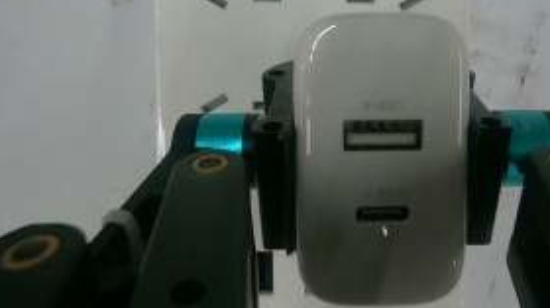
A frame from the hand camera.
1. Let me know whether the white charger exceeds 0.7 inches in width. (Y/N)
Y.
2. Give an estimate of the overall length of the white charger. In inches, please.
2.4
